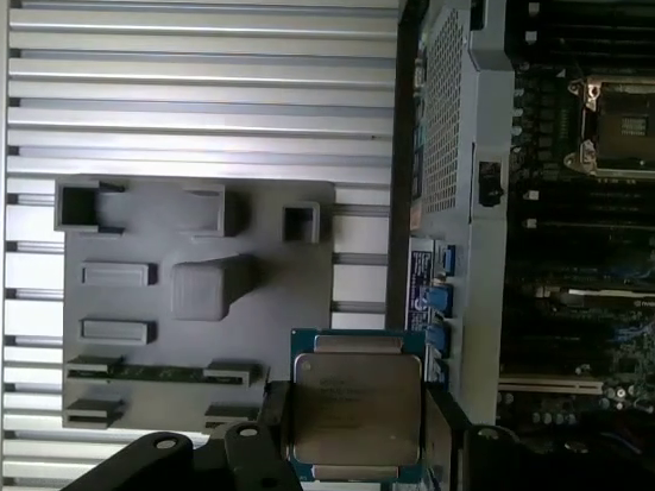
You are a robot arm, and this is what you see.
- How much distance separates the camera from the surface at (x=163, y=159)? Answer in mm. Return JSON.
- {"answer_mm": 381}
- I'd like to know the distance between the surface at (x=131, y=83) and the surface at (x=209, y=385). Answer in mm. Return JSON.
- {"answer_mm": 251}
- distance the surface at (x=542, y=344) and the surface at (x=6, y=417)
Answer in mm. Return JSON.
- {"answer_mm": 444}
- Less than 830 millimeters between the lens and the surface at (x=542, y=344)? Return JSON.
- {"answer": true}
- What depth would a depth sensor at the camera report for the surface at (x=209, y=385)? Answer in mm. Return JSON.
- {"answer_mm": 355}
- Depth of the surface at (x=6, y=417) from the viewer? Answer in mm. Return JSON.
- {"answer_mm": 387}
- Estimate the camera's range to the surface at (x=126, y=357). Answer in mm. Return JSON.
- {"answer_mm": 378}
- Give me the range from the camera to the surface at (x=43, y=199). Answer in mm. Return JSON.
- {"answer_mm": 384}
